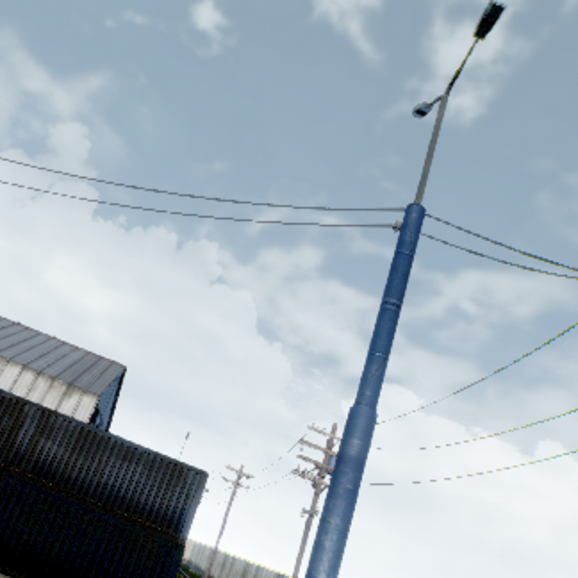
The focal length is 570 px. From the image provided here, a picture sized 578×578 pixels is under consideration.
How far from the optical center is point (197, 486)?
23.0 meters

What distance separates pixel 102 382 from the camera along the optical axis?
50921mm

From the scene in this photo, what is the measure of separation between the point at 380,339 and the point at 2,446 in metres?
20.4

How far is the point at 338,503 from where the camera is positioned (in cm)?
575

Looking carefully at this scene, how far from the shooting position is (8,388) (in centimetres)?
4471

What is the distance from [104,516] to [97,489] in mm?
2787

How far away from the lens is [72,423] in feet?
73.9

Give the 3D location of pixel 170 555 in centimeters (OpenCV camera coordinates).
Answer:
(-429, 952, 1954)

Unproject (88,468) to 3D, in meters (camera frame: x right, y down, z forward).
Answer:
(-8.29, 7.43, 22.10)

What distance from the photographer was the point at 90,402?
153 ft

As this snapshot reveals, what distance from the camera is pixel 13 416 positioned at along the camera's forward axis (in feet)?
72.0

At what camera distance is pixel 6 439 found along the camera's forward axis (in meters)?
21.6

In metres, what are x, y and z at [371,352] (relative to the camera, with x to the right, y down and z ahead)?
(0.84, 0.72, 6.54)

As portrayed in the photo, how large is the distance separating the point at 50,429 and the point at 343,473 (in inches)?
779

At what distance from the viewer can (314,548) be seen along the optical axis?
221 inches
